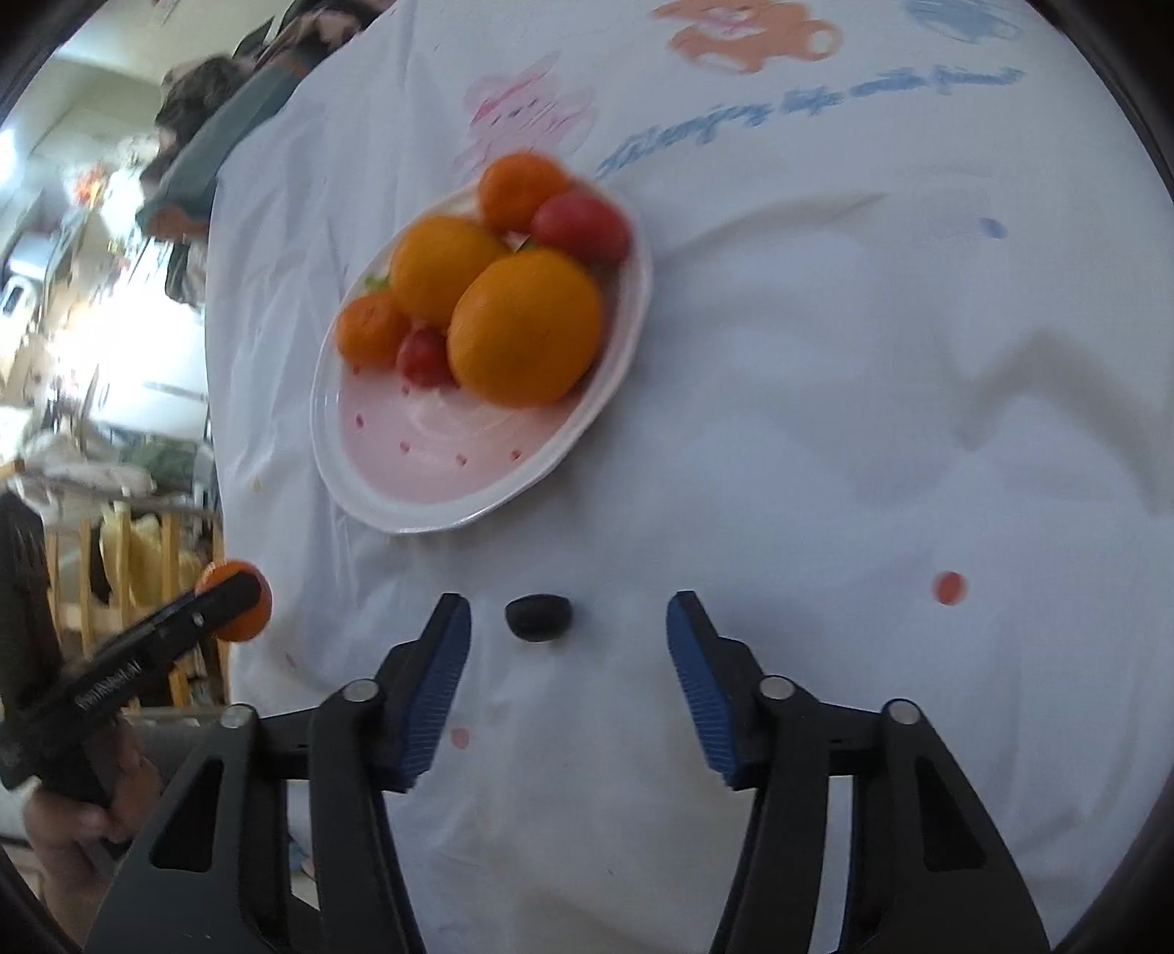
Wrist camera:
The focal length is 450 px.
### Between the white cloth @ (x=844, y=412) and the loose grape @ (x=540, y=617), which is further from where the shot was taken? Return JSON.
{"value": "loose grape"}

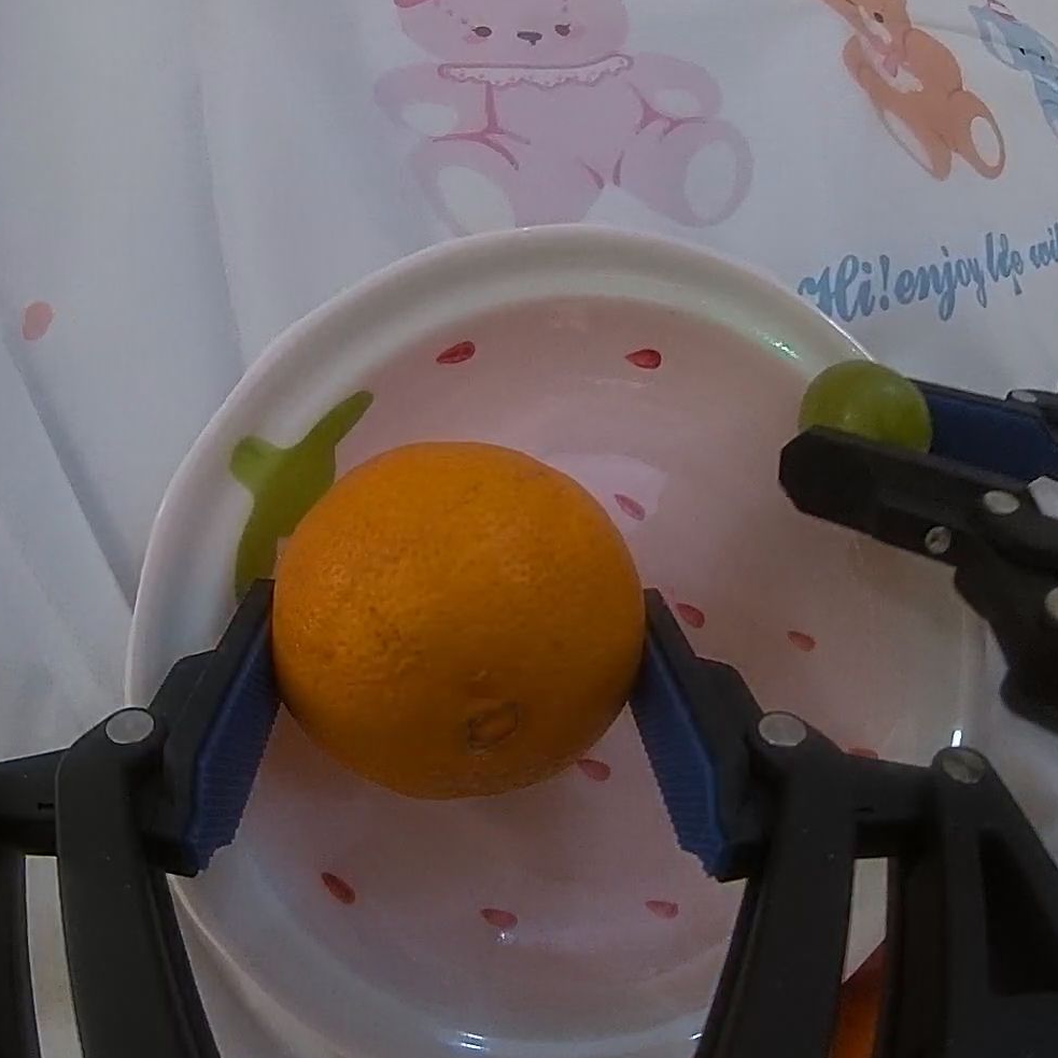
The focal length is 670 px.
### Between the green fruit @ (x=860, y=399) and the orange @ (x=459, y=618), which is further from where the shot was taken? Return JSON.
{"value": "green fruit"}

